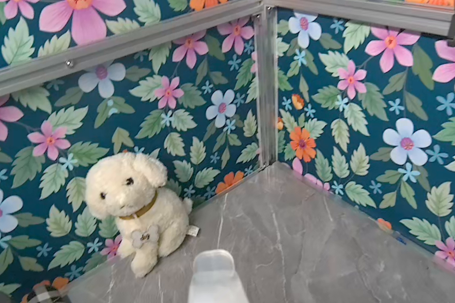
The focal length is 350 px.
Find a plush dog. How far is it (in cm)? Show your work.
Position in the image: (126, 180)
Opposite edges: (102, 159), (172, 251)
Apparent span = √((172 − 102)² + (251 − 159)²) = 116 px
True span ≈ 22.7 cm
Distance from the camera = focal length × true span ÷ apparent span = 350 × 22.7 ÷ 116 = 68.5 cm
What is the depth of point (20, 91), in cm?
56.2
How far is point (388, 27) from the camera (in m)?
0.58
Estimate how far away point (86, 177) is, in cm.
69.2
